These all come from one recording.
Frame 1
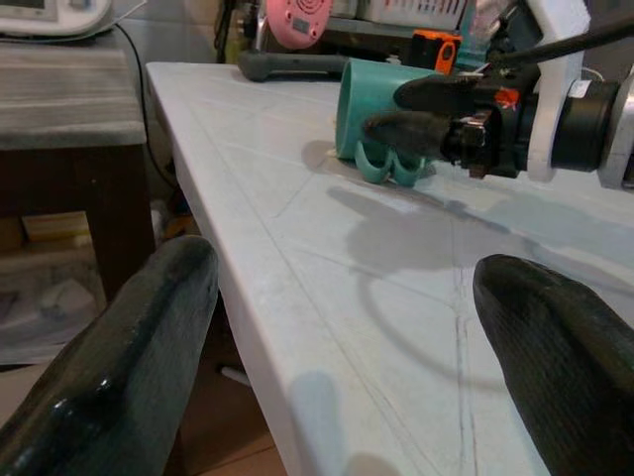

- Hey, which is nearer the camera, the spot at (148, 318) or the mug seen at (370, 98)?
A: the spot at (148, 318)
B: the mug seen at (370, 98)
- A
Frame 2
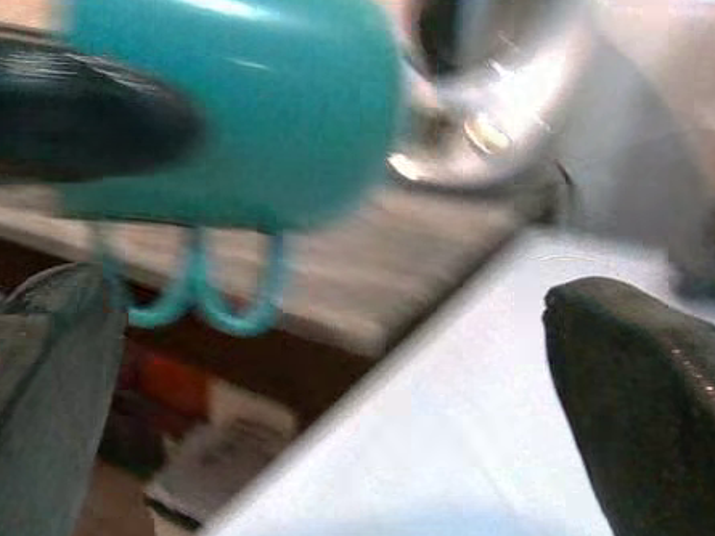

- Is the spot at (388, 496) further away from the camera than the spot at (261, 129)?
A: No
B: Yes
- B
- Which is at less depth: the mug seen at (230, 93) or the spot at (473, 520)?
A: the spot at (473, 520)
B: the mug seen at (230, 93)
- B
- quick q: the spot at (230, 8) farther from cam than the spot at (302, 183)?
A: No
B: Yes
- A
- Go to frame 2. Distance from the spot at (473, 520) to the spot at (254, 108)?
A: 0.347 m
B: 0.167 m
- B
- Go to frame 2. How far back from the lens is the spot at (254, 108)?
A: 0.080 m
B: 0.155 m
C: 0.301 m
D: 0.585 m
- B
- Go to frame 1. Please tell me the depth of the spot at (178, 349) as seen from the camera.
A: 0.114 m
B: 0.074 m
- B
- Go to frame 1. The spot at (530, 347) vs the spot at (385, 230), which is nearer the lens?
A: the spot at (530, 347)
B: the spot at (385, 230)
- A
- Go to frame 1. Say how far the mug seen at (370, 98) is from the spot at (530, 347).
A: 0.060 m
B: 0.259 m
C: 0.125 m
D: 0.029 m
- B
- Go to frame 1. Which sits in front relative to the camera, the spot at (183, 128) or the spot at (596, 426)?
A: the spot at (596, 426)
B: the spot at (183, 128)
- A
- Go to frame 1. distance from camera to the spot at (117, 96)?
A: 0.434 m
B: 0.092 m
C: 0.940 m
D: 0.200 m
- A
